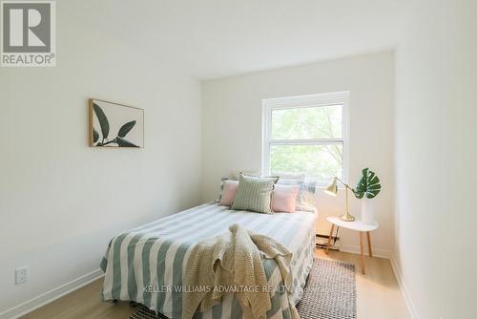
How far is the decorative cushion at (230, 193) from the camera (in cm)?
311.1
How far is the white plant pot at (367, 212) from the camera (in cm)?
263.5
